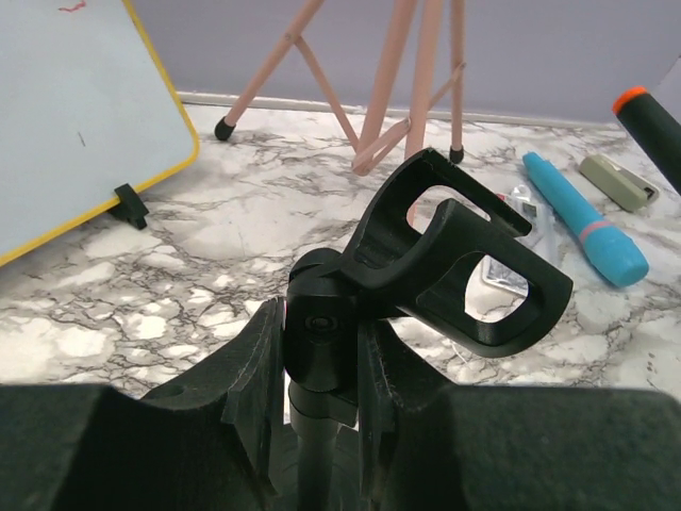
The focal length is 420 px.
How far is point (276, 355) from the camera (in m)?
0.09
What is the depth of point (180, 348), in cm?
30.2
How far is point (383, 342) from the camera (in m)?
0.10
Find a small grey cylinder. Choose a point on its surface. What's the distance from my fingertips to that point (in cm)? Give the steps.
Where the fingertips would meet: at (325, 313), depth ≈ 14.9 cm
Small grey cylinder: at (619, 180), depth ≈ 57.0 cm
Forward = object depth - fingertip depth = 57.0 - 14.9 = 42.1 cm
Right of the fingertips ≈ 38.8 cm
Down from the fingertips ≈ -13.0 cm
Straight-line distance = √(forward² + right² + down²) = √(42.1² + 38.8² + (-13.0)²) = 58.7 cm
